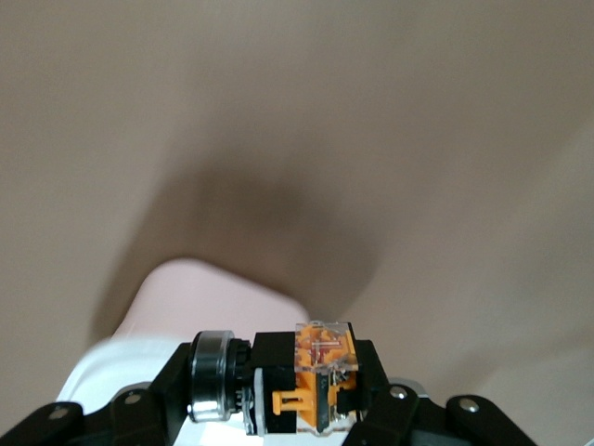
For this image, is the camera closer to point (x=539, y=72) or not, when compared with the orange switch seen at (x=311, y=390)?
No.
Where along the depth axis is point (x=550, y=308), counting from the camera?
Approx. 19.0 in.
Check whether the distance from the camera to point (x=368, y=88) exceeds 6 in.
Yes.
How far is point (x=421, y=365) from me, looking through this camera?
Approx. 20.3 in.
which is deeper point (x=502, y=404) or point (x=497, y=165)
Point (x=502, y=404).
